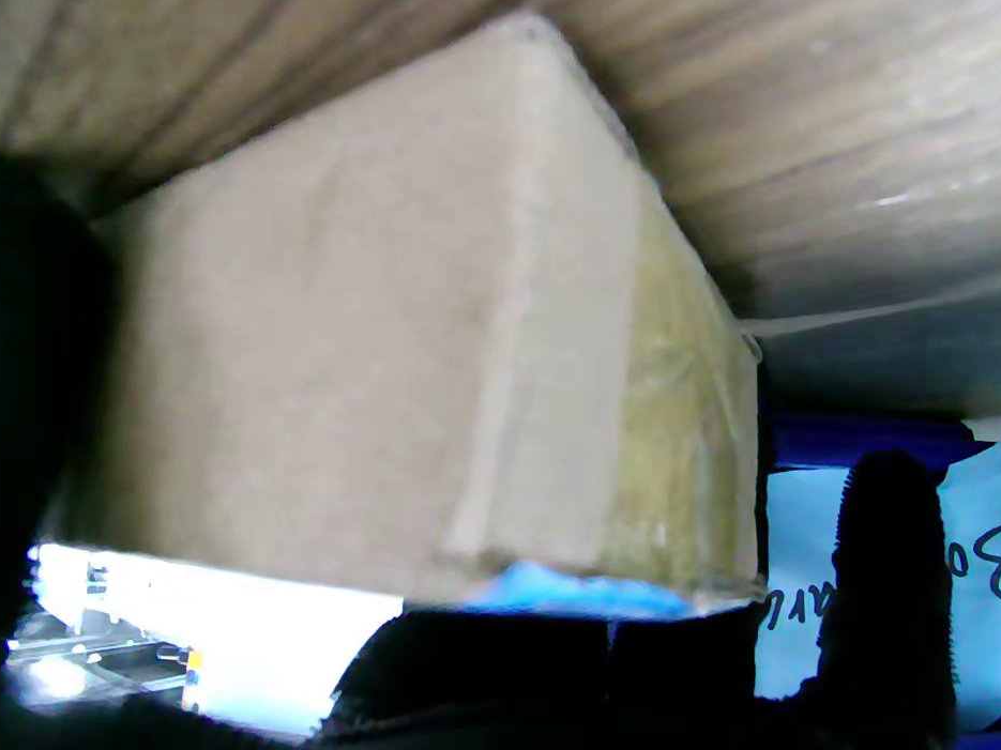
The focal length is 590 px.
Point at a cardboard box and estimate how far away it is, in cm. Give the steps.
Position in the image: (380, 354)
Edge pixels: (408, 598), (424, 57)
Span in the image = √((424 - 408)² + (598 - 57)²) = 541 px
True span ≈ 4.3 cm
Depth = focal length · true span / span in the image = 590 · 4.3 / 541 = 4.7 cm
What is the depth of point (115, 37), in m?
0.052
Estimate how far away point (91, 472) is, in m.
0.067
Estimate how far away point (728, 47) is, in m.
0.049
